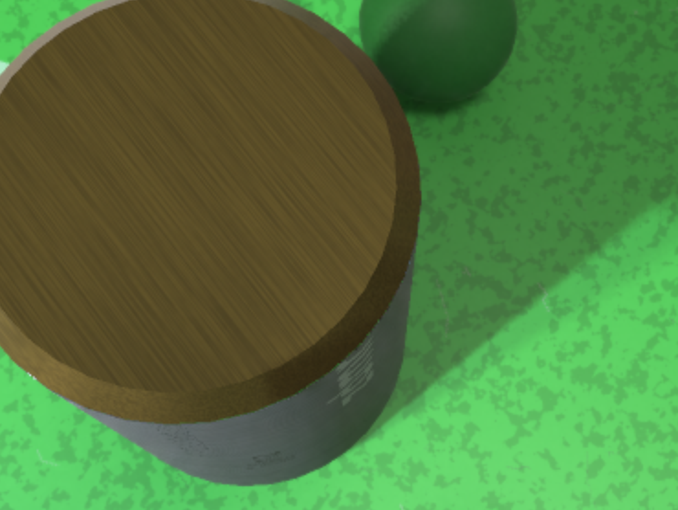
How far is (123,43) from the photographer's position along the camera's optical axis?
0.613ft

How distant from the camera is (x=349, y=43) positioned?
0.189 meters

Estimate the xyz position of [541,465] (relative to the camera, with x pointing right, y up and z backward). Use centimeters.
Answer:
(4.9, -5.1, -27.4)

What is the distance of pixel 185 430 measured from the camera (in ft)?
0.589

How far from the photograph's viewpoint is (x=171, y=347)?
172 mm

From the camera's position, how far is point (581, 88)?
301mm

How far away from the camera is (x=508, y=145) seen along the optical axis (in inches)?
11.71

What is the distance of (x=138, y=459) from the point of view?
277 mm

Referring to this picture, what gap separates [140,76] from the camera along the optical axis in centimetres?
18.5
